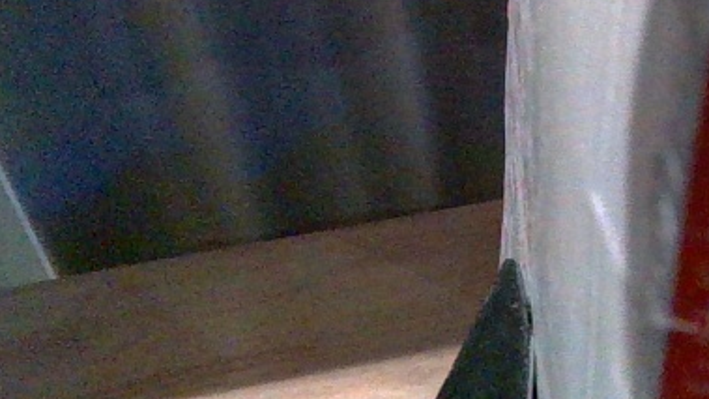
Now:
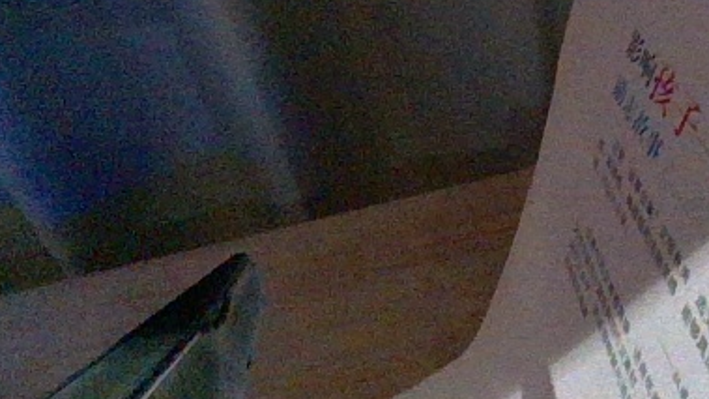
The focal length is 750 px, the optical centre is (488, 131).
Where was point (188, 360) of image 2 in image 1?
on the gripper
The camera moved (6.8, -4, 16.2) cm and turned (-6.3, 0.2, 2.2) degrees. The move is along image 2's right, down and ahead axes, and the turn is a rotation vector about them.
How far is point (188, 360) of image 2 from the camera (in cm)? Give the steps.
Same point in image 1: it moves with the camera, so can't triangulate
Depth ≈ 8.0 cm
